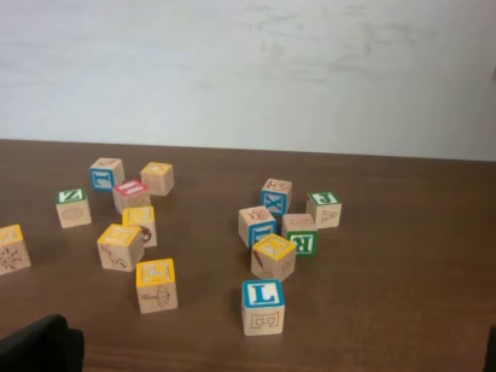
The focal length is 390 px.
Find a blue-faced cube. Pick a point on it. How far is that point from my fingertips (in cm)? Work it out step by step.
Where the fingertips would meet: pixel (262, 339), depth ≈ 9.5 cm
Blue-faced cube: pixel (257, 225), depth ≈ 40.0 cm
Ahead = object depth − fingertip depth = 40.0 − 9.5 = 30.5 cm
Right of the fingertips ≈ -0.5 cm
Down from the fingertips ≈ -0.5 cm
Total distance = √(ahead² + right² + down²) = √(30.5² + (-0.5)² + (-0.5)²) = 30.5 cm
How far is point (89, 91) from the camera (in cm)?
60.2
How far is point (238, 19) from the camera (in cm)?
55.2
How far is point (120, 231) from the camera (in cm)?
38.1
